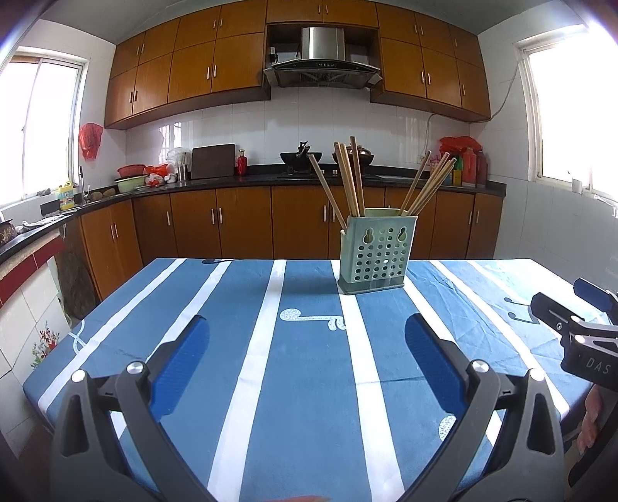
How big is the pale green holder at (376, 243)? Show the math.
Physical size ≈ 15.6 cm
Edges: (375, 290), (380, 208)
Size in the image = √((380 - 375)² + (290 - 208)²) = 82 px
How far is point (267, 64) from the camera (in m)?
1.418
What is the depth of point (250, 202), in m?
1.514
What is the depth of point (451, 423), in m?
0.161
